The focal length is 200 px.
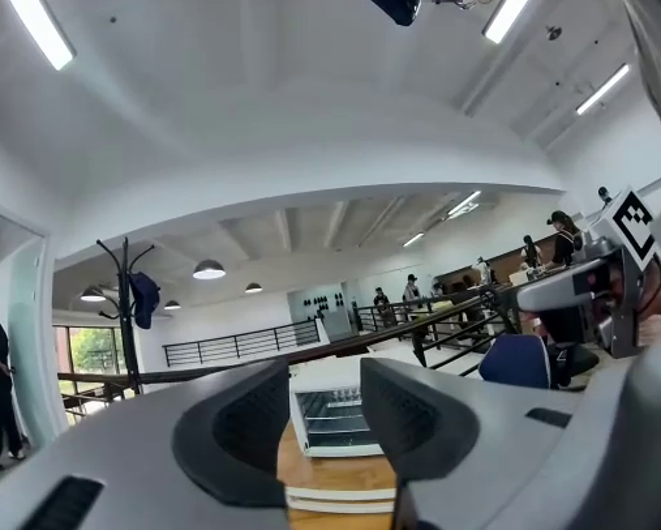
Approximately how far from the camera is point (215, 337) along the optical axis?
5827mm

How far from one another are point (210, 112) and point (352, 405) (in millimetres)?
2763

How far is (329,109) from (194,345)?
7.368 metres

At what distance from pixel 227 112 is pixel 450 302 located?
426.2cm

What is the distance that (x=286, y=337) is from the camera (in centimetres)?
665.6

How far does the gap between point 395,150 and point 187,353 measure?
25.337 ft

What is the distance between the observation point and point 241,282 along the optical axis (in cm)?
626.0

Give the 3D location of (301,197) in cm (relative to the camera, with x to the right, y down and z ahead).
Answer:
(-23.2, -54.6, 153.1)

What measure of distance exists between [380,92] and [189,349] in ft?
26.702

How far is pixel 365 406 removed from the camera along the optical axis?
10.3cm

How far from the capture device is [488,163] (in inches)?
80.06

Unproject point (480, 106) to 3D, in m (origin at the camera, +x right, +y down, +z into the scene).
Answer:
(2.295, -2.420, 2.059)

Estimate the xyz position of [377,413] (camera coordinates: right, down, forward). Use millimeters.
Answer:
(27, 84, 94)

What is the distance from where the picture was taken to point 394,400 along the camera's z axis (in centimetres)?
8.1

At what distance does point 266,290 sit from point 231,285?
47.14 inches

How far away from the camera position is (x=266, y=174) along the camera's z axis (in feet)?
4.855

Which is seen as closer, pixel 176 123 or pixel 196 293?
pixel 176 123

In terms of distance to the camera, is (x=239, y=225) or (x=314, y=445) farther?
(x=239, y=225)

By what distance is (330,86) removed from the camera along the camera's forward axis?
1.893 metres

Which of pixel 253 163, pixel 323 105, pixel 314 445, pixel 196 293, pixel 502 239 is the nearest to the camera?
pixel 314 445

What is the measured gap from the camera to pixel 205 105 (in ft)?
5.302

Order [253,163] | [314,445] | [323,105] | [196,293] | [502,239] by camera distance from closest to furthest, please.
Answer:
1. [314,445]
2. [253,163]
3. [323,105]
4. [502,239]
5. [196,293]

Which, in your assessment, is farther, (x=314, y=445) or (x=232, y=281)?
(x=232, y=281)
